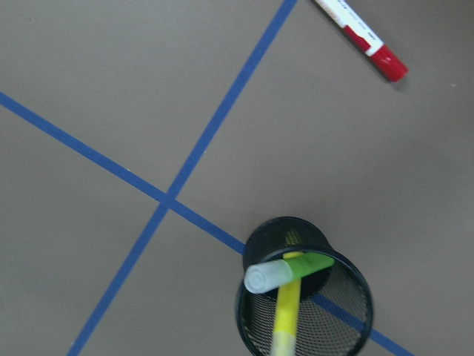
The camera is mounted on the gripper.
Prompt: Which way should the wrist shift in the image, right or left, to go from hovering above the blue tape grid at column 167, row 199 to hovering above the red cap at column 384, row 58? Answer in JSON.
Response: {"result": "right"}

Prompt: An arrow drawn on the photo from the red cap at column 384, row 58 to the blue tape grid points which way horizontally, left or right? Answer in JSON.
Response: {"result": "left"}

